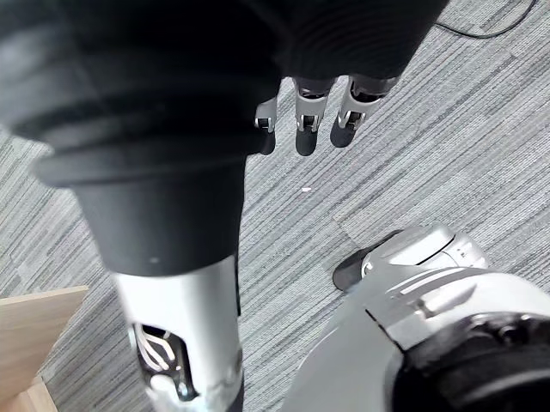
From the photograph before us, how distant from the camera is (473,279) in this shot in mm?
112

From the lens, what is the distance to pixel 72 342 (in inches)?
31.40

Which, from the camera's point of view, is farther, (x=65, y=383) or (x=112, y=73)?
(x=65, y=383)

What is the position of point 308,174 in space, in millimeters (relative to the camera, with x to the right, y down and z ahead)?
(101, -100, 615)

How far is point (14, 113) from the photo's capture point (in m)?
0.041

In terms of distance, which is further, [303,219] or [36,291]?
[36,291]

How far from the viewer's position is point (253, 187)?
65.3 cm

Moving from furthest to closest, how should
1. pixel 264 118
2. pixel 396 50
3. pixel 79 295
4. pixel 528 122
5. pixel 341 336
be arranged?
pixel 79 295 > pixel 528 122 > pixel 264 118 > pixel 341 336 > pixel 396 50

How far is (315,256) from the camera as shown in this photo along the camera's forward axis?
0.608 meters

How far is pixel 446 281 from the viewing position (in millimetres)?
113

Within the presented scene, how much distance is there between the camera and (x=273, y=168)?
2.098 feet

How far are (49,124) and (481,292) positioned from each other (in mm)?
144

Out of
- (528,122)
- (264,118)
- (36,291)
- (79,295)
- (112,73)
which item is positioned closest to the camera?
(112,73)

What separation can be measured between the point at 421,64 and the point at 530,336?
2.162 feet

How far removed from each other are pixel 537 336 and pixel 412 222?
53.4 cm

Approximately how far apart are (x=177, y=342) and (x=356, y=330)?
89 millimetres

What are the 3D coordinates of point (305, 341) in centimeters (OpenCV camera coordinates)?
(9.2, 29.5, 61.3)

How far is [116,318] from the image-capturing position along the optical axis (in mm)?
753

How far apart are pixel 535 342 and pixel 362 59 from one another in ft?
0.328

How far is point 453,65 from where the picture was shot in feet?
1.779

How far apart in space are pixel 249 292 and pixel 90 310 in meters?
0.513

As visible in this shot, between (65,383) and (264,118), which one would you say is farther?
(65,383)

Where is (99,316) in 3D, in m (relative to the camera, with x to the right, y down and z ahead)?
(-0.497, 0.296, 0.770)
